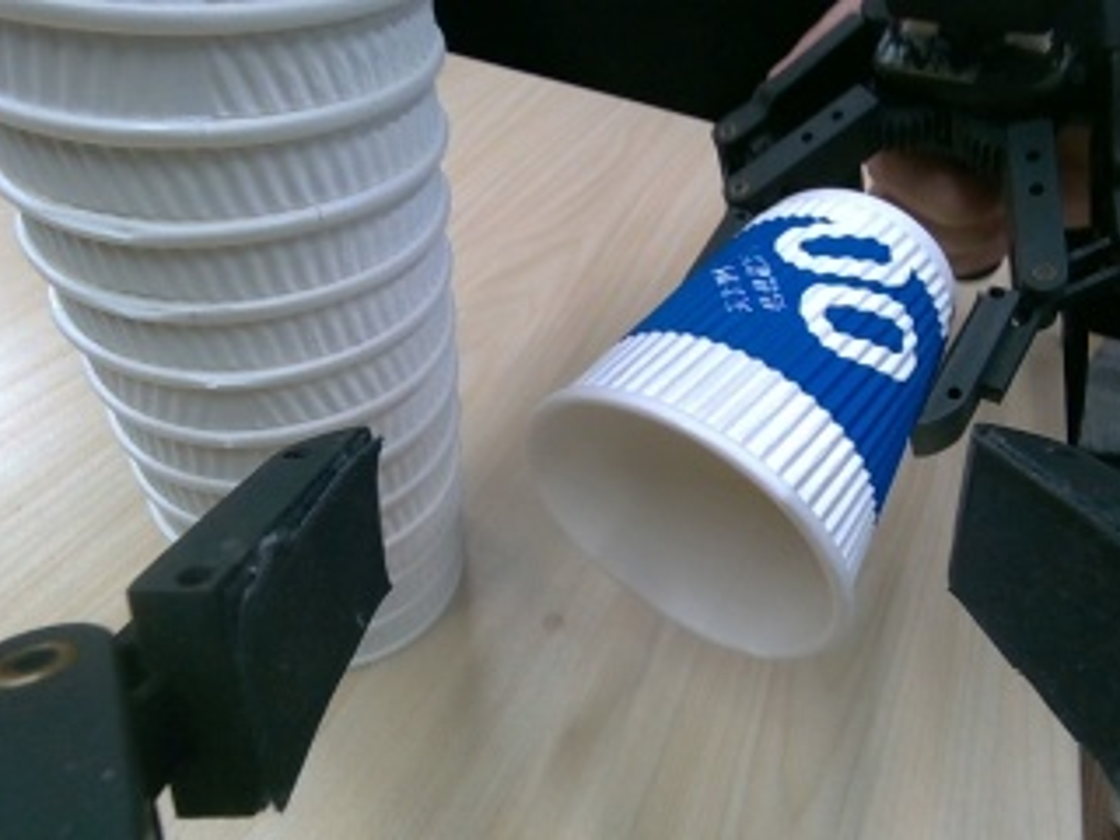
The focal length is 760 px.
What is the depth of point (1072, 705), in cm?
6.9
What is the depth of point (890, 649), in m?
0.233
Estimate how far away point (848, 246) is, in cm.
16.1
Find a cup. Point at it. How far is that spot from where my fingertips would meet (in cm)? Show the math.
Where the fingertips would meet: at (660, 471), depth ≈ 11.4 cm
Cup: at (715, 449), depth ≈ 12.4 cm
Forward = object depth - fingertip depth = 12.4 - 11.4 = 1.0 cm
Right of the fingertips ≈ 1.0 cm
Down from the fingertips ≈ -0.3 cm
Total distance = sqrt(forward^2 + right^2 + down^2) = sqrt(1.0^2 + 1.0^2 + (-0.3)^2) = 1.4 cm
